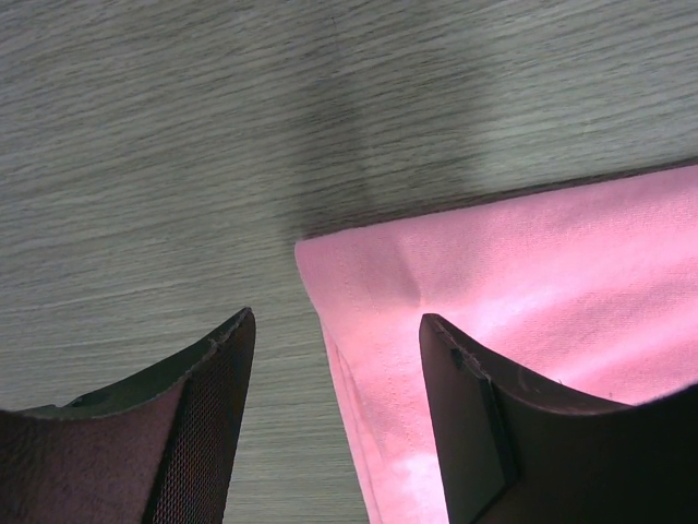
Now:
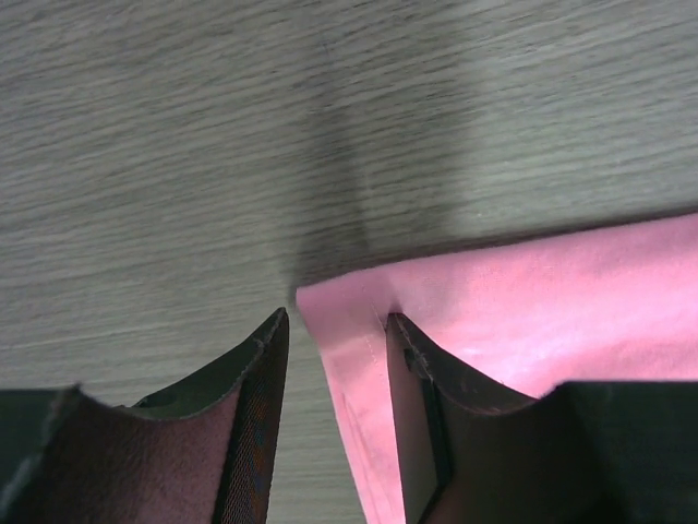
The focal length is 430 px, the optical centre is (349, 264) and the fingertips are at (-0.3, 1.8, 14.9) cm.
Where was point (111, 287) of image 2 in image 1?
[136, 245]
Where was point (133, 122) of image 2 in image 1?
[163, 89]
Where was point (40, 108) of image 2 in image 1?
[80, 77]
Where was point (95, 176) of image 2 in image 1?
[126, 139]
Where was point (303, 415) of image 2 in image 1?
[309, 369]
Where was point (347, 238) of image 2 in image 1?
[350, 194]
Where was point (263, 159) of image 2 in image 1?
[277, 122]
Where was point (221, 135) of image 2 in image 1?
[241, 101]
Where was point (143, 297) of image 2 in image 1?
[165, 254]
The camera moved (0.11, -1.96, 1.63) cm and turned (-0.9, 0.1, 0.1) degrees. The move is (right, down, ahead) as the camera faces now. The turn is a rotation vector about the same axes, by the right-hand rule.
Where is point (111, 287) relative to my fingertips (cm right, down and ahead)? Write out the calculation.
Same point in image 1: (136, 245)
Lens distortion: small
Without the rotation = (136, 245) rotated by (0.9, -0.1, -0.1) degrees = (135, 239)
Shift in y = 239 − 287 = -48 px
Pixels from centre = 239 − 264 = -25 px
Depth = (focal length × move down − pixels from centre × move ahead) ÷ shift = (430 × (-1.96) − (-25) × 1.63) ÷ (-48) = (-842.8 − (-40.75)) ÷ (-48) = -802.05 ÷ (-48) = 16.7 cm
Right of the camera ≈ -9.4 cm
Down from the camera ≈ 0.9 cm
From the fingertips = (right, down, depth) − fingertips = (-9.4, 0.9, 16.7) − (-0.3, 1.8, 14.9) = (-9.1, -0.9, 1.8) cm
Between the fingers? no
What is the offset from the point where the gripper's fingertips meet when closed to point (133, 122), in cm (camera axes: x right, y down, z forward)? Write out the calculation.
Same point in image 1: (163, 89)
Lens distortion: small
Without the rotation = (163, 89) rotated by (0.9, -0.1, -0.1) degrees = (161, 81)
Shift in y = 81 − 122 = -41 px
Pixels from centre = 81 − 264 = -183 px
Depth = (focal length × move down − pixels from centre × move ahead) ÷ shift = (430 × (-1.96) − (-183) × 1.63) ÷ (-41) = (-842.8 − (-298.29)) ÷ (-41) = -544.51 ÷ (-41) = 13.3 cm
Right of the camera = (x − centre x) × depth ÷ focal length = (133 − 349) × 13.3 ÷ 430 = -6.7 cm
Down from the camera = (y − centre y) × depth ÷ focal length = (122 − 264) × 13.3 ÷ 430 = -4.4 cm
From the fingertips = (right, down, depth) − fingertips = (-6.7, -4.4, 13.3) − (-0.3, 1.8, 14.9) = (-6.4, -6.2, -1.6) cm
Between the fingers? no
